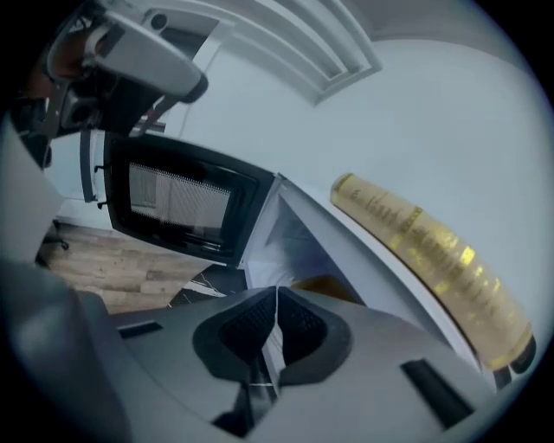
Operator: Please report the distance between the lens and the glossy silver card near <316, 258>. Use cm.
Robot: glossy silver card not visible
Operator: Report the depth value at the container near <327, 286>. Use cm.
Robot: 27.3
